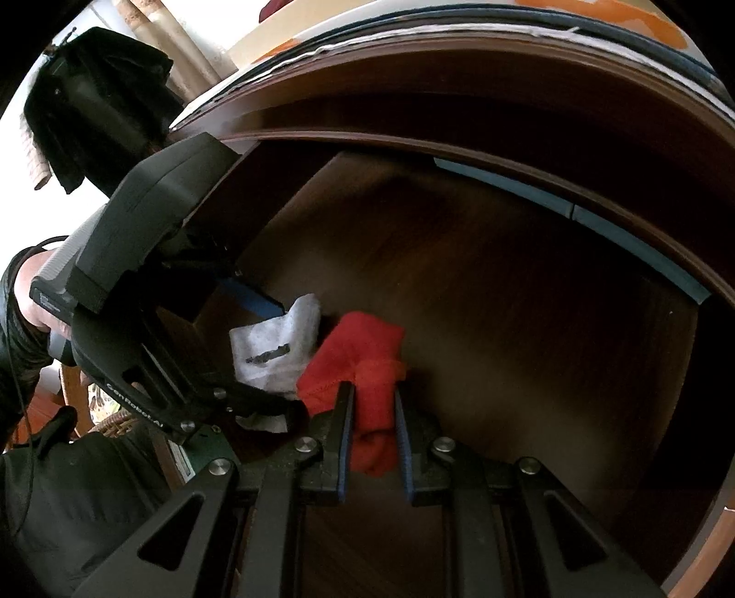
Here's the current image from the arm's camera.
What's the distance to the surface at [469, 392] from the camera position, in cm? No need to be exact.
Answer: 14
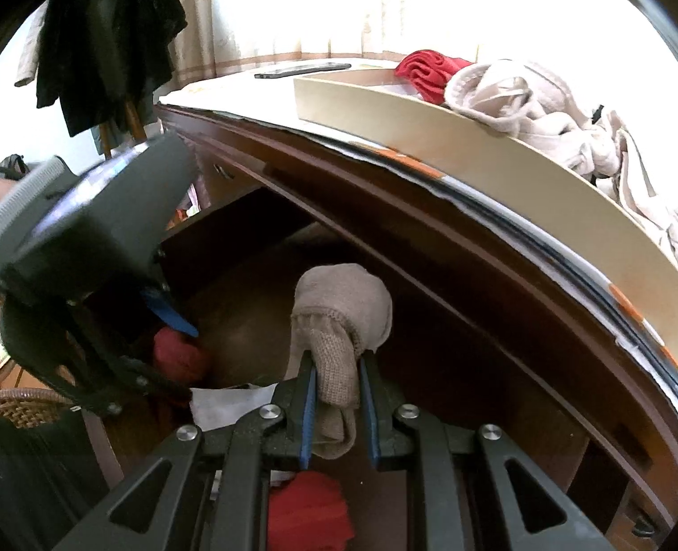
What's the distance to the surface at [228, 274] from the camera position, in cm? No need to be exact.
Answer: 25
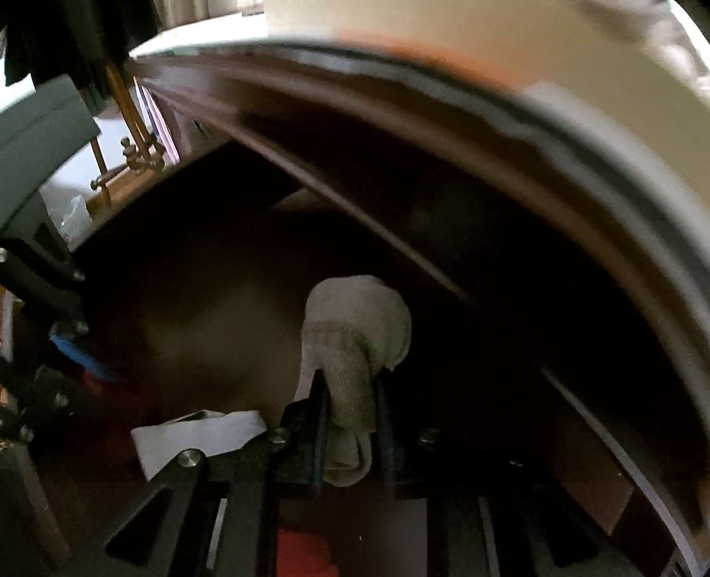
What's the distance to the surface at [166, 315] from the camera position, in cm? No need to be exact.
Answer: 16
